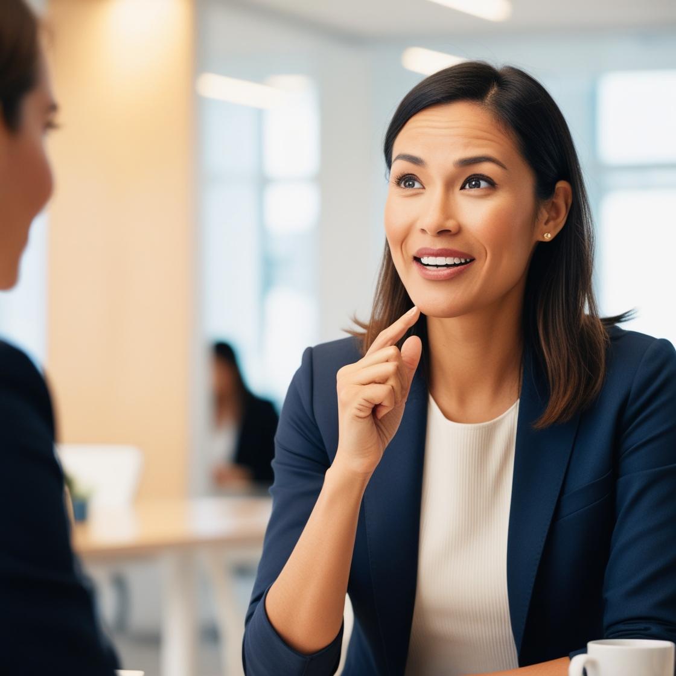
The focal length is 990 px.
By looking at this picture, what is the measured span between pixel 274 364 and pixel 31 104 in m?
5.64

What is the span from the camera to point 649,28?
6.79 meters

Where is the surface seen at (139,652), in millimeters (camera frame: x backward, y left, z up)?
(-5496, 1102, -1744)

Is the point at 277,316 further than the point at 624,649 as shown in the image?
Yes

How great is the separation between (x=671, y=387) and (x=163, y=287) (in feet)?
15.7

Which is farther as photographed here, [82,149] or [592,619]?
[82,149]

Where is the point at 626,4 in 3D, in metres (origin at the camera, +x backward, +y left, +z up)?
(-6.46, -1.88, 2.17)

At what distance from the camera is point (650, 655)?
1070 millimetres

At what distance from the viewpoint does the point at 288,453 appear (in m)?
1.71

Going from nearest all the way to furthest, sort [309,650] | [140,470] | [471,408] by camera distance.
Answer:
1. [309,650]
2. [471,408]
3. [140,470]

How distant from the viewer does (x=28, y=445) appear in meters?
0.83

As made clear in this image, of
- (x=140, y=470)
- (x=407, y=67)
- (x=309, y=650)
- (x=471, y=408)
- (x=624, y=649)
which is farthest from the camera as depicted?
(x=407, y=67)

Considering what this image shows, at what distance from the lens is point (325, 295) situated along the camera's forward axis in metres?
6.80

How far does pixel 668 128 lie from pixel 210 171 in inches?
124

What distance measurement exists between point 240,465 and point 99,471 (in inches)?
59.2

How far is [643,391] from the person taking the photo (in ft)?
5.25

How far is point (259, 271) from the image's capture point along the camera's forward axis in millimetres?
6594

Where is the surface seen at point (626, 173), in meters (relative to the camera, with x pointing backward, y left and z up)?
(-6.86, -2.00, 1.14)

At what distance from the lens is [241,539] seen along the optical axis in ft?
11.1

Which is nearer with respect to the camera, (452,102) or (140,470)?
(452,102)

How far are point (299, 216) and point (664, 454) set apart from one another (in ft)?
17.6

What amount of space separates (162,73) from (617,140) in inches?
123

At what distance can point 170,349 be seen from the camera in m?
6.07
